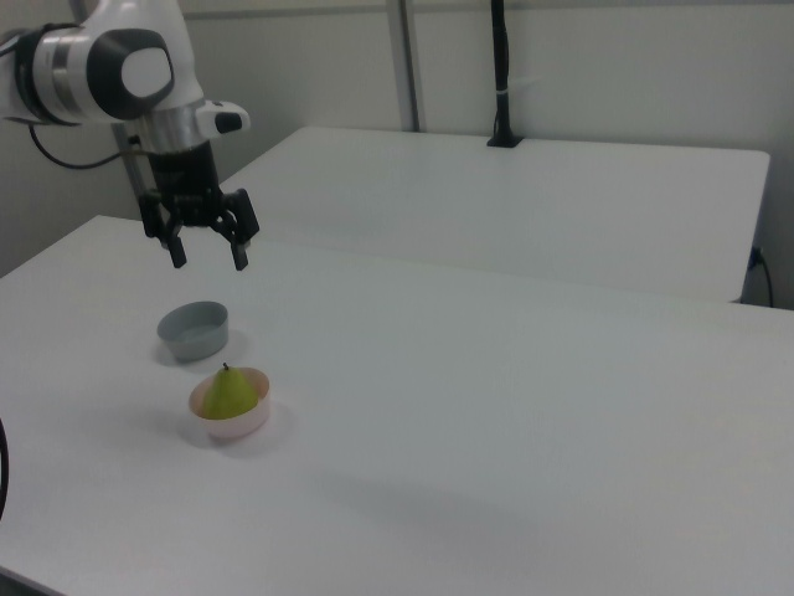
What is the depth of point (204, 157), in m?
0.904
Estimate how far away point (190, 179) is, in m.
0.899
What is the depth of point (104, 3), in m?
0.790
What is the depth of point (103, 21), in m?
0.770
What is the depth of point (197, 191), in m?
0.910
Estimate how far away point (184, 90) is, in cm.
85.7
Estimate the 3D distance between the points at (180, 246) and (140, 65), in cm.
28.6
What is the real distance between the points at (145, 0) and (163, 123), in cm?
13.0
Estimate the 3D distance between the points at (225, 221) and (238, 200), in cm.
4.1
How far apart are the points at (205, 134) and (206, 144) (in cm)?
3.8
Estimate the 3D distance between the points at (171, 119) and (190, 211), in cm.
12.9
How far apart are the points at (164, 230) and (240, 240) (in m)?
0.105
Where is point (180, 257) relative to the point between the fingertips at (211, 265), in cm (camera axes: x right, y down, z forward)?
-4.3, -1.0, 0.8
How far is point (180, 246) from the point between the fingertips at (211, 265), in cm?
5.0
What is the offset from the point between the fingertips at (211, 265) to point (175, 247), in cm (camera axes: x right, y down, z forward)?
-4.6, -2.3, -0.3
